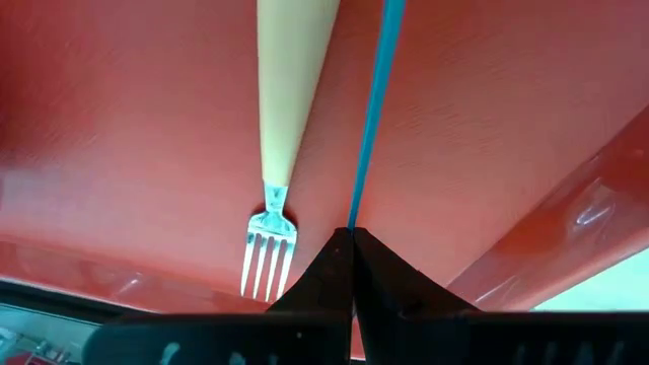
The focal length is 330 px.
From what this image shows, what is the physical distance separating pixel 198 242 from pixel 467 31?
0.539 feet

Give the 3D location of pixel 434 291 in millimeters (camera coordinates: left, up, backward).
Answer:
(-21, -20, -63)

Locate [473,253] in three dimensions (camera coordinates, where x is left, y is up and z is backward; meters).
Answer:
(-0.068, -0.032, -0.152)

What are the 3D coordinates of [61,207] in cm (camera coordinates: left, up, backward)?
(14.4, -1.2, -17.6)

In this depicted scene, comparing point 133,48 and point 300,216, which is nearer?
point 133,48

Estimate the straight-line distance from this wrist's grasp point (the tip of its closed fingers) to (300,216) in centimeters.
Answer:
4.6

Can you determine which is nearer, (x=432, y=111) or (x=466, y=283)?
(x=432, y=111)

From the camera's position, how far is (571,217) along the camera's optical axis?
0.113 meters

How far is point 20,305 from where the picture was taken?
30.2cm

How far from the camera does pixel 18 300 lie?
301 mm

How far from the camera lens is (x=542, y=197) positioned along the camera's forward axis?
118 millimetres

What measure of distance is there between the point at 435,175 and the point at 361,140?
0.103 ft

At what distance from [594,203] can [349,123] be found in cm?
8.3

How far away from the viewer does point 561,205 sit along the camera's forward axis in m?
0.115

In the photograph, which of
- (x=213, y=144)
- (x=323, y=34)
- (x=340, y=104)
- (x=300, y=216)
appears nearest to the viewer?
(x=323, y=34)

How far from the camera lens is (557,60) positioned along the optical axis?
8.2 centimetres

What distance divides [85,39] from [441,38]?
10.6 cm

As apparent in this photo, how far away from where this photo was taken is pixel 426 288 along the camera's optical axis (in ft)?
0.210

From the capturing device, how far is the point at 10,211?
0.612ft

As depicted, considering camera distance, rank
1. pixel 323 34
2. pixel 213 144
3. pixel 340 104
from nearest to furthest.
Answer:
pixel 323 34 → pixel 340 104 → pixel 213 144

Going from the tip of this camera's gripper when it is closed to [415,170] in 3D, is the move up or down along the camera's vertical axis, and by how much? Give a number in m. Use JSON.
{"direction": "up", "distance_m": 0.025}

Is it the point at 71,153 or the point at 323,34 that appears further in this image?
the point at 71,153

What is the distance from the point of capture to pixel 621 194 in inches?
3.83

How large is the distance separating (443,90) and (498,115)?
0.018 metres

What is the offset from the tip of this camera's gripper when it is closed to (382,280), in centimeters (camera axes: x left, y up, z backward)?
(-0.2, -0.1, 4.0)

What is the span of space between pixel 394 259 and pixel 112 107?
11.4cm

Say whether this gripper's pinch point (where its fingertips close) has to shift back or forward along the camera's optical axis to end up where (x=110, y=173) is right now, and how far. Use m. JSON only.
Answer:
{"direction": "forward", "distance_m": 0.039}
